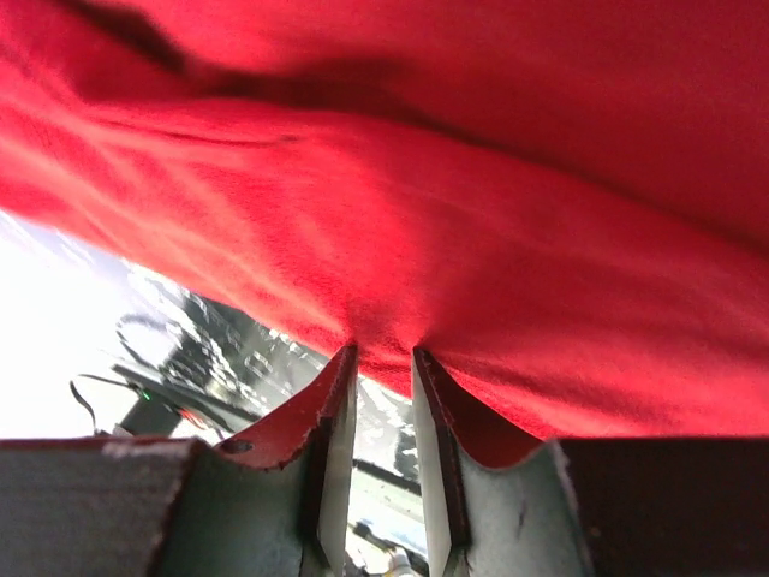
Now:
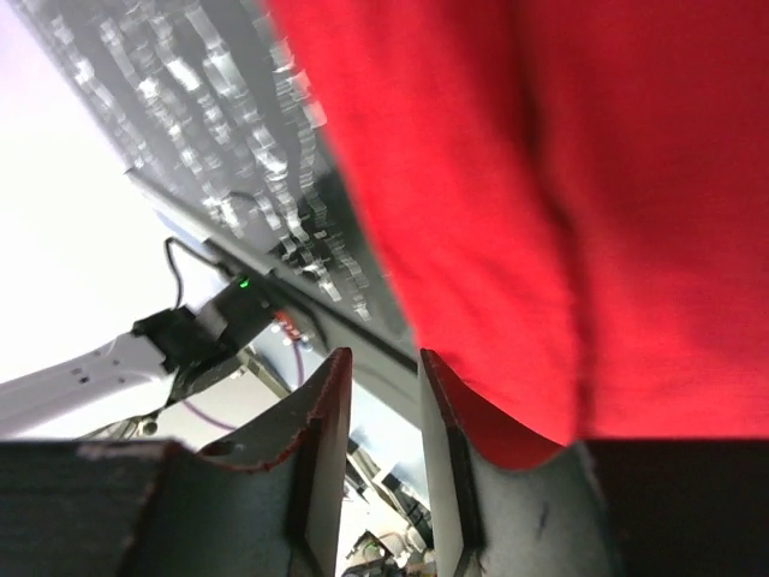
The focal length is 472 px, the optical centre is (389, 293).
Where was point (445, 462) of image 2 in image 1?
on the gripper
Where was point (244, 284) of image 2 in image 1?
[148, 397]
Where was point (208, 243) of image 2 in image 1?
[116, 368]
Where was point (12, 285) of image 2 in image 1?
out of view
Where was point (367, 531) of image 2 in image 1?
out of view
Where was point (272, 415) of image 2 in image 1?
on the gripper
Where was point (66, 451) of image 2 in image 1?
on the gripper
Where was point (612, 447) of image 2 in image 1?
on the gripper
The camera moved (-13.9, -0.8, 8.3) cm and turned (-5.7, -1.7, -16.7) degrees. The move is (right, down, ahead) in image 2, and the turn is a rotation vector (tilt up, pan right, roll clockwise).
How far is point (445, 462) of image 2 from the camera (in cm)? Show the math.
Same point in image 1: it moves with the camera, so can't triangulate
Depth ≈ 7.9 cm
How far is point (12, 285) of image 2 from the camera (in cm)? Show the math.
Same point in image 1: out of view, so can't triangulate
Depth ≈ 62.2 cm
